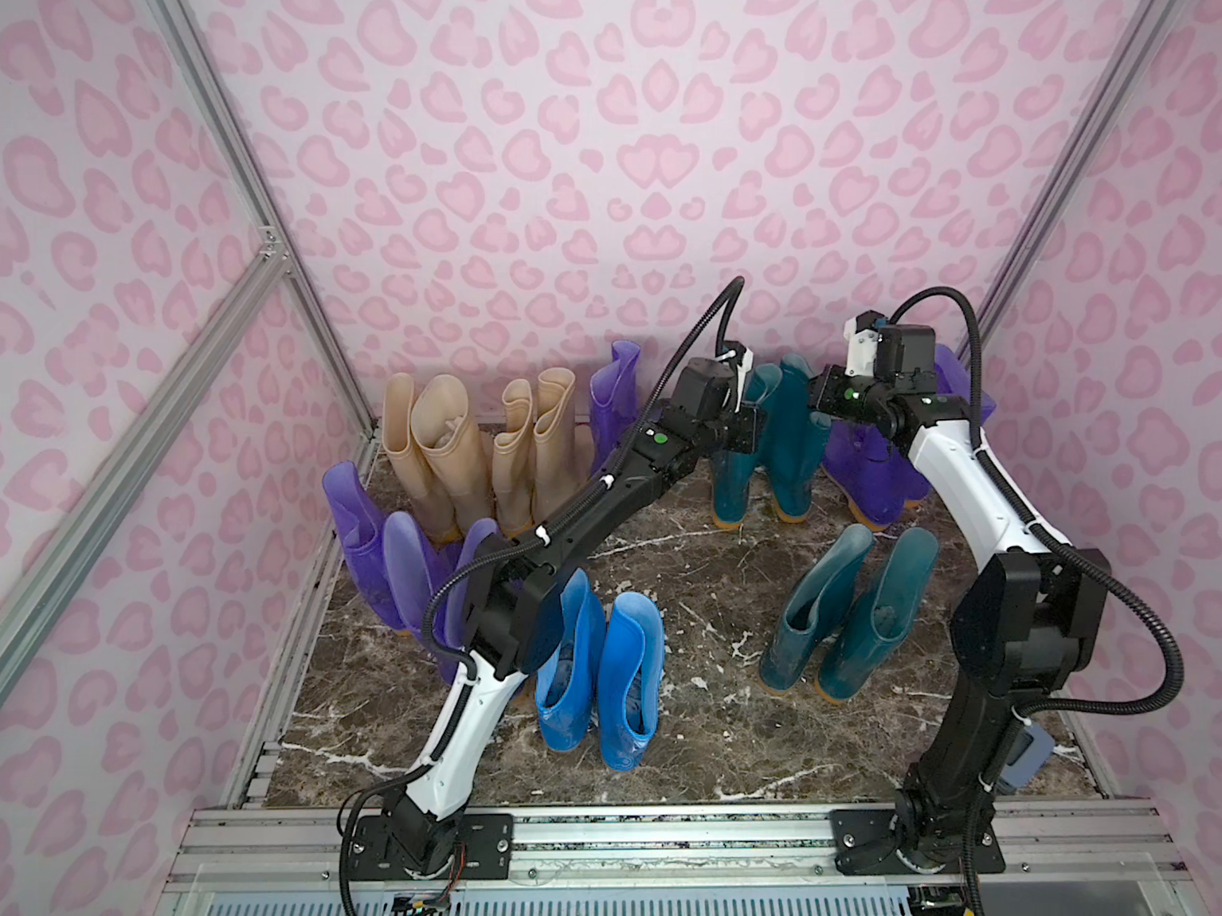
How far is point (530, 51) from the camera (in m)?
0.79
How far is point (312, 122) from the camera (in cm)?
84.1
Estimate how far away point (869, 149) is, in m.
0.88
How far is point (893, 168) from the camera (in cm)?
89.8
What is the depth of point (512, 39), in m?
0.78
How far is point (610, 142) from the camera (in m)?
0.87
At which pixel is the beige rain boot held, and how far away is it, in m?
(515, 448), 0.847 m
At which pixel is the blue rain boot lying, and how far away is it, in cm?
(630, 646), 65.6 cm
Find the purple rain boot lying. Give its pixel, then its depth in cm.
(613, 388), 89.9 cm
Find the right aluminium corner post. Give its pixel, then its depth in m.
(1139, 35), 0.739 m
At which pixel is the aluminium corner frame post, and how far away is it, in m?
(275, 257), 0.919 m
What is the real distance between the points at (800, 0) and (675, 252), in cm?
36.4
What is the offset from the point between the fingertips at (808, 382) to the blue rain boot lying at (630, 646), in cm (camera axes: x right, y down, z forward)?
-27.7, 32.8, -25.7
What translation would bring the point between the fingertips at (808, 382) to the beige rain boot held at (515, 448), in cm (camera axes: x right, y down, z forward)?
-43.7, 10.3, -6.7
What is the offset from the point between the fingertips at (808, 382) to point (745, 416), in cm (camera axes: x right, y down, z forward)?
-12.2, 6.2, -12.0
